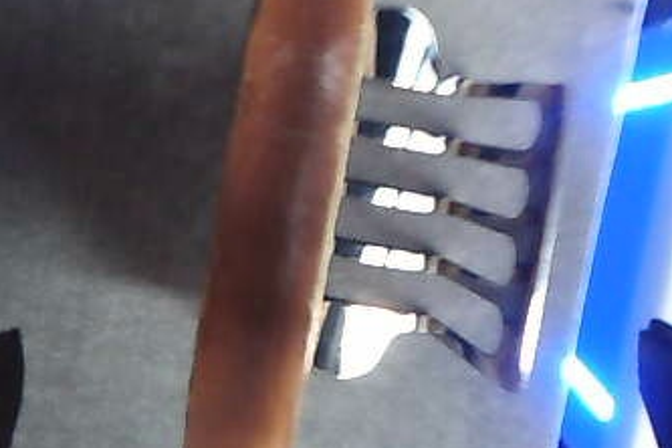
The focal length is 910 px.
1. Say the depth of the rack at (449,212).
Maybe 0.290 metres.
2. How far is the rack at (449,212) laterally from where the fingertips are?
0.035 metres to the right, roughly.
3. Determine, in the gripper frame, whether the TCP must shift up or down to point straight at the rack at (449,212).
Shift down.
